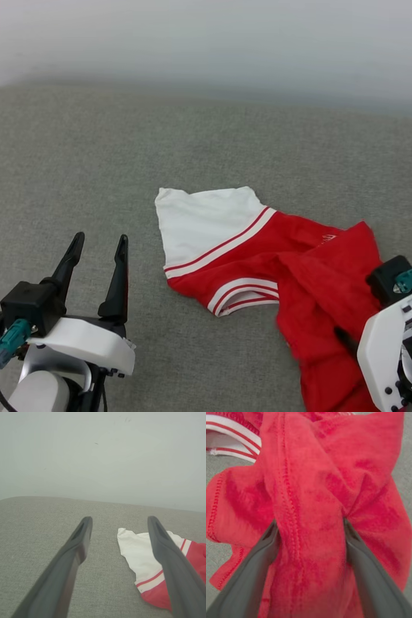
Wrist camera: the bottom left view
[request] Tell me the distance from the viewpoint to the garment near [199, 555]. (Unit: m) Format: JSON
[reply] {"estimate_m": 0.243}
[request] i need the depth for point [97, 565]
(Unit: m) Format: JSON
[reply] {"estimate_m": 0.245}
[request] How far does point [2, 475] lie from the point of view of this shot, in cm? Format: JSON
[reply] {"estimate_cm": 64.8}
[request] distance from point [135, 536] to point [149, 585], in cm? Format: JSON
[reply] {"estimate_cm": 11.3}
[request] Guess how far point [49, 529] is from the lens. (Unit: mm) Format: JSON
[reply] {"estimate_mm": 325}
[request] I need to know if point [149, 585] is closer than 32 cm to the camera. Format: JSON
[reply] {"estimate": true}
